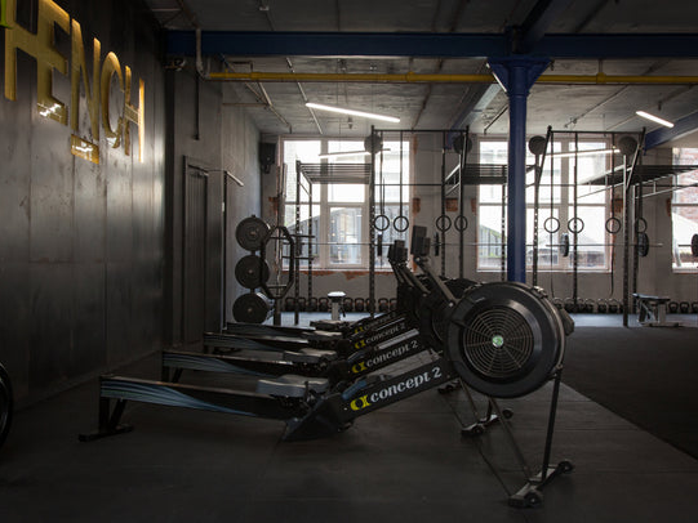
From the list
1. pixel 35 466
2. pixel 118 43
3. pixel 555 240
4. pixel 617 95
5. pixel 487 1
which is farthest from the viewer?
pixel 555 240

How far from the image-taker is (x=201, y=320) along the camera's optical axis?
7.38 meters

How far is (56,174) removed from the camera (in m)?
4.23

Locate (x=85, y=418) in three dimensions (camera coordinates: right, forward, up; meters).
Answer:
(-1.80, 3.63, -1.08)

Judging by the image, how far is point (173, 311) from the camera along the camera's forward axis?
666 cm

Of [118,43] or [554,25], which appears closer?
[118,43]

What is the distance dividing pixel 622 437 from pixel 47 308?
166 inches

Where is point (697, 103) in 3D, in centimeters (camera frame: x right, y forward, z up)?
(676, 1017, 306)

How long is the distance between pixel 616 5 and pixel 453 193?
248 inches

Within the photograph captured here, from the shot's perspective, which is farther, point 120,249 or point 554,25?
point 554,25

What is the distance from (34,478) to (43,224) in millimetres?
2172

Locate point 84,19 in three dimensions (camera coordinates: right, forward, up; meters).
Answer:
(-2.33, 4.67, 2.13)

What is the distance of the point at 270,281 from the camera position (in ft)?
37.5

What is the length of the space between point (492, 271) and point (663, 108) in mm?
4944

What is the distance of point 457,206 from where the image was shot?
12.9m

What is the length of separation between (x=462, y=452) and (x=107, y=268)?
12.5 ft

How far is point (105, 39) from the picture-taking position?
5.09 metres

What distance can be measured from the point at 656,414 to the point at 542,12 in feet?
15.1

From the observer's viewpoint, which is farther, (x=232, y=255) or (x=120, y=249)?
(x=232, y=255)

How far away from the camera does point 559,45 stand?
7019 mm

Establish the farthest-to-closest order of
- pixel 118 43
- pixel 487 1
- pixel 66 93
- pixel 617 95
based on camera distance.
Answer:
pixel 617 95 > pixel 487 1 > pixel 118 43 > pixel 66 93

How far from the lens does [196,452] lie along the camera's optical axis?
296cm

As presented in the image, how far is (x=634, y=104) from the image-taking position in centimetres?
1041
